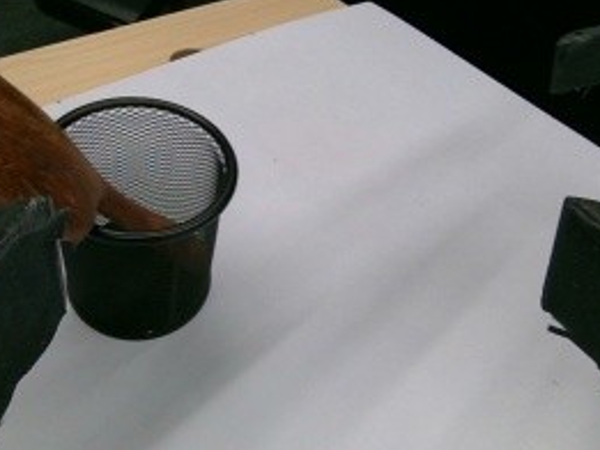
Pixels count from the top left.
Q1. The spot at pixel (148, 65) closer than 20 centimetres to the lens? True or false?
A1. false

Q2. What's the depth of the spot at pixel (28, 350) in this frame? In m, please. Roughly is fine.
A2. The spot at pixel (28, 350) sits about 0.07 metres away.

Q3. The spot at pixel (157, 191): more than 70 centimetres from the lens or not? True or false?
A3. false

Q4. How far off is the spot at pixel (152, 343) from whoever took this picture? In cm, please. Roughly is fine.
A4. Roughly 27 centimetres.

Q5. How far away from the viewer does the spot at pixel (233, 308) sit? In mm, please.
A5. The spot at pixel (233, 308) sits about 296 millimetres away.

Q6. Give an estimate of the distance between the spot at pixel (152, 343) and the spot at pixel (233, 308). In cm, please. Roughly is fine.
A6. Somewhere around 5 centimetres.

